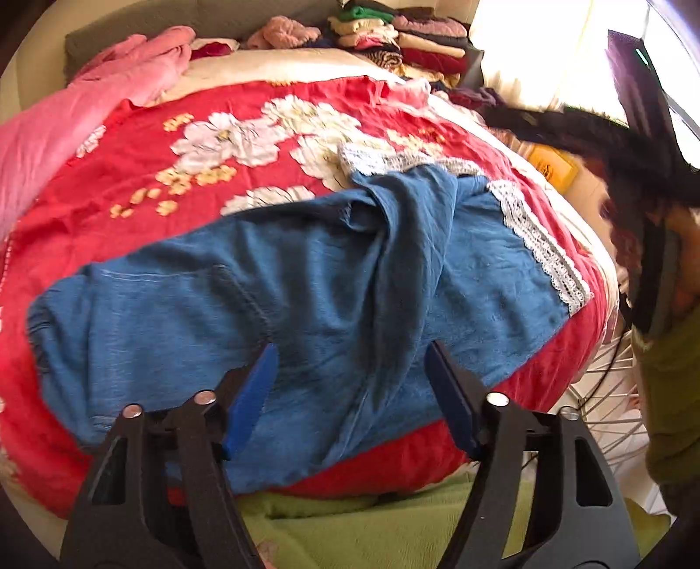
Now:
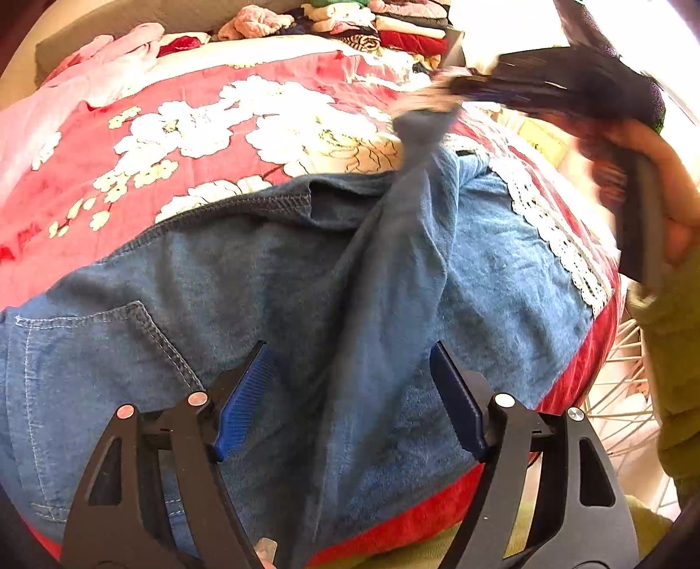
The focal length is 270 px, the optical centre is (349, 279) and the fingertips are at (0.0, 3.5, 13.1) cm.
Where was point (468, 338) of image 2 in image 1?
[454, 311]
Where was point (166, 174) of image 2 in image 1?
[226, 177]
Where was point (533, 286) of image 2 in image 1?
[511, 281]
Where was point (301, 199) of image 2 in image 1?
[343, 210]
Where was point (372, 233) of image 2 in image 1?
[388, 235]
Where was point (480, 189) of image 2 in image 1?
[475, 205]
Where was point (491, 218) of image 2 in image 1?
[482, 229]
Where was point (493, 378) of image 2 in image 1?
[472, 342]
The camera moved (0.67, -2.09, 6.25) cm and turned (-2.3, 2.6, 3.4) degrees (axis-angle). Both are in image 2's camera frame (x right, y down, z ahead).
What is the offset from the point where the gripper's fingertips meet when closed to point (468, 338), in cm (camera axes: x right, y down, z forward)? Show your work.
In image 1: (454, 311)
Lens distortion: too large to triangulate
Estimated depth ≈ 13.8 cm
Right of the camera ≈ 6.7 cm
Down from the camera ≈ 3.3 cm
From the fingertips = (right, down, depth) - fingertips = (6.7, 3.3, 13.8) - (0.0, 3.5, 13.1) = (6.7, -0.2, 0.7) cm
If I closed now, would that point be between the fingertips? no
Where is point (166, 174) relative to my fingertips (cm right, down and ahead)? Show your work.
In image 1: (226, 177)
Lens distortion: too large to triangulate
Estimated depth ≈ 17.6 cm
Right of the camera ≈ -15.4 cm
Down from the camera ≈ -8.8 cm
From the fingertips = (right, down, depth) - fingertips = (-15.4, -8.8, 17.6) - (0.0, 3.5, 13.1) = (-15.4, -12.3, 4.5) cm
If I closed now, would that point be between the fingertips? no
